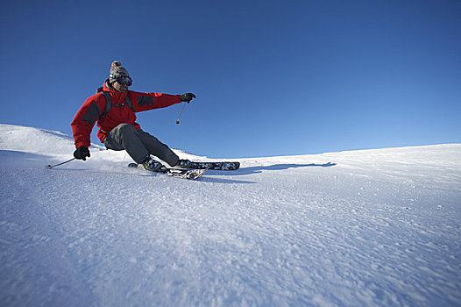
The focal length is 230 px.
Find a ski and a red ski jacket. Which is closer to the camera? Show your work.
Ski: at (175, 172), depth ≈ 217.4 cm
Red ski jacket: at (115, 112), depth ≈ 261.6 cm
Depths: 217.4 < 261.6
Closer: ski
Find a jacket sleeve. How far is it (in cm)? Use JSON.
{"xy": [86, 121], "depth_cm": 236.4}
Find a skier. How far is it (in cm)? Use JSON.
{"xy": [124, 121], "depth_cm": 271.3}
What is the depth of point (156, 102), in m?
3.143
